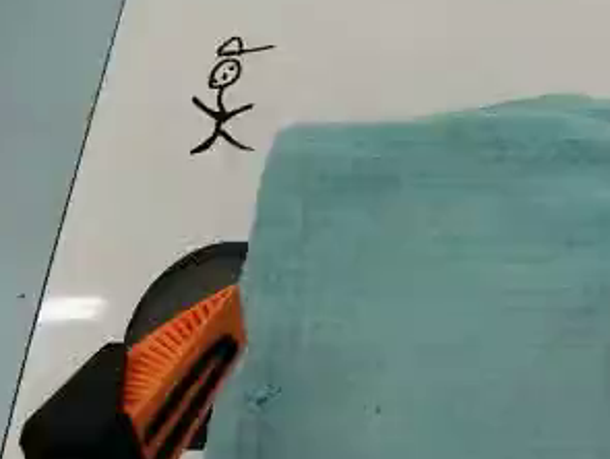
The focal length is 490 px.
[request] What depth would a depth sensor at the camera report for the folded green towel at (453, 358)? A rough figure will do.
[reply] about 18 cm
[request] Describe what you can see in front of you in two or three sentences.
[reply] A large teal, cloth-like object fills much of the view, next to an orange and black gripper finger at the lower left. Behind them is a glossy white surface with a black stick figure wearing a hat drawn on it. A bluish-grey area lies beyond the white surface's edge on the left.
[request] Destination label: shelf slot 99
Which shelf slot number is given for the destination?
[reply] Slot 99
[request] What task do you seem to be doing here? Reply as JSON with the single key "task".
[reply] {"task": "probably wiping a drawing off a white surface"}
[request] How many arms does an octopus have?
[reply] Eight arms
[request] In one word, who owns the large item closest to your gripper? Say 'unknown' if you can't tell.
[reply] Unknown
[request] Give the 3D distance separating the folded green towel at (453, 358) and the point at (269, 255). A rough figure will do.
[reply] about 8 cm
